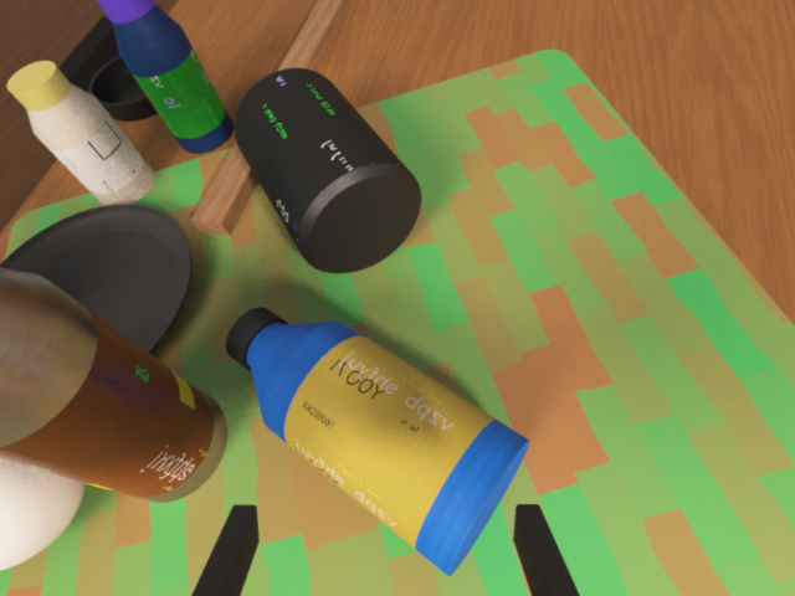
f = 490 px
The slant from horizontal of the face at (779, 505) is 0°.
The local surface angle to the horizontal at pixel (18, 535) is 77°.
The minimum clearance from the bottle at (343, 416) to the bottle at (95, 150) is 178 mm.
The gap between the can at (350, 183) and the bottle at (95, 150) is 91 mm.
